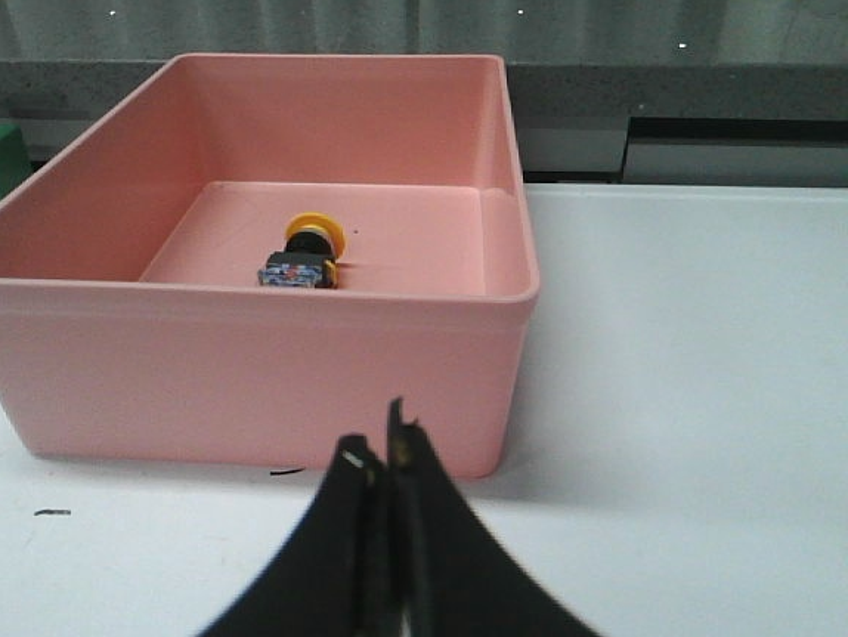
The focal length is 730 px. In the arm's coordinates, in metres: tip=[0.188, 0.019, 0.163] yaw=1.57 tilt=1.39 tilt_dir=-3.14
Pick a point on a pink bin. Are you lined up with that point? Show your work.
Pink bin: pixel (241, 351)
Where the gripper would land, going straight down: below the picture
Offset right in the picture ≈ -0.058 m
Offset up in the picture ≈ 0.146 m
Picture right, in the arm's axes = (cos(yaw), sin(yaw)) = (cos(1.57), sin(1.57)) = (0.001, 1.000)
Picture up, in the arm's axes = (-sin(yaw), cos(yaw)) = (-1.000, 0.001)
Move = offset right × picture right + offset up × picture up = -0.058 × (0.001, 1.000) + 0.146 × (-1.000, 0.001) = (-0.146, -0.058) m
New position = tip + move = (0.188, 0.019) + (-0.146, -0.058) = (0.042, -0.039) m
Distance to move = √((-0.146)² + (-0.058)²) = 0.157 m
Lined up (within 0.02 m)? 0.157 ≥ 0.02, so no
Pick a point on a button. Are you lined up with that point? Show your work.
Button: pixel (302, 251)
Where the gripper would land, going straight down: below the picture
Offset right in the picture ≈ -0.051 m
Offset up in the picture ≈ 0.300 m
Picture right, in the arm's axes = (cos(yaw), sin(yaw)) = (cos(1.57), sin(1.57)) = (0.001, 1.000)
Picture up, in the arm's axes = (-sin(yaw), cos(yaw)) = (-1.000, 0.001)
Move = offset right × picture right + offset up × picture up = -0.051 × (0.001, 1.000) + 0.300 × (-1.000, 0.001) = (-0.300, -0.051) m
New position = tip + move = (0.188, 0.019) + (-0.300, -0.051) = (-0.112, -0.032) m
Distance to move = √((-0.300)² + (-0.051)²) = 0.304 m
Lined up (within 0.02 m)? 0.304 ≥ 0.02, so no
